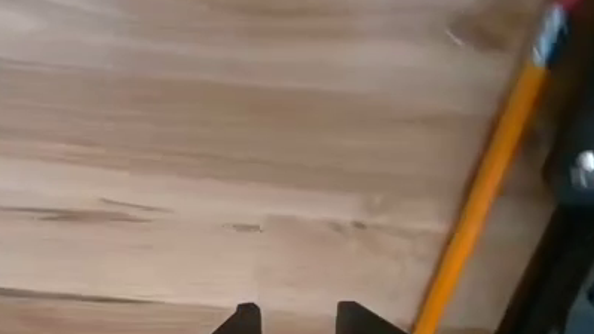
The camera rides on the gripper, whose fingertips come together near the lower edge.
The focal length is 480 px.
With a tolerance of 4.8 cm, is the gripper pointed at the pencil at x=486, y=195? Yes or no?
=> no
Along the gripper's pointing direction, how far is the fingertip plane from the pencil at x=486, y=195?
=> 0.059 m
